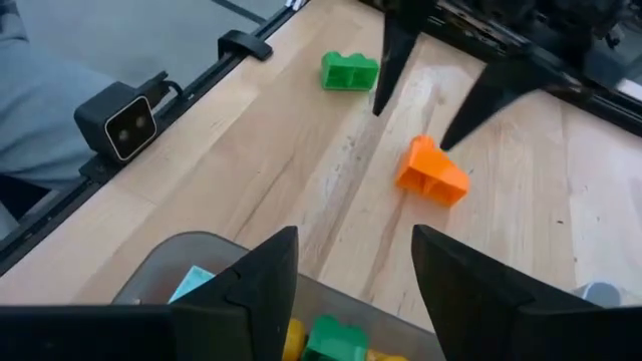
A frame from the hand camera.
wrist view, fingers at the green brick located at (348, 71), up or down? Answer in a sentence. Shift up, then it points at the green brick located at (348, 71).
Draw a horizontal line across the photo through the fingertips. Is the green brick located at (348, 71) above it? Yes.
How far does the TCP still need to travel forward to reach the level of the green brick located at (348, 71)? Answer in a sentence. It's 303 mm.
